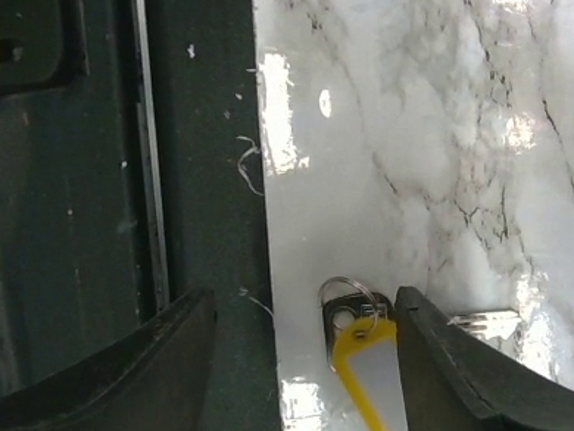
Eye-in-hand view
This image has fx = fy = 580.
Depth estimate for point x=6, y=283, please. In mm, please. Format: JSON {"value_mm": 181}
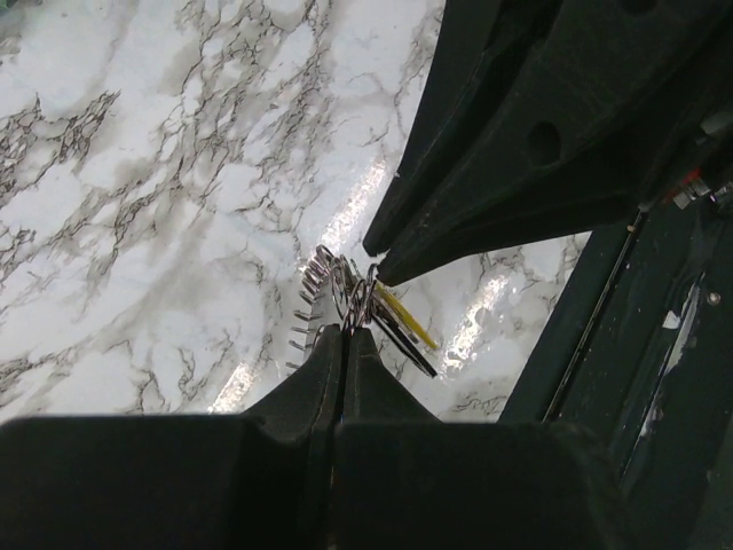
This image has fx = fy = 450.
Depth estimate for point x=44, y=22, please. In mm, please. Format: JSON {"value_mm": 349}
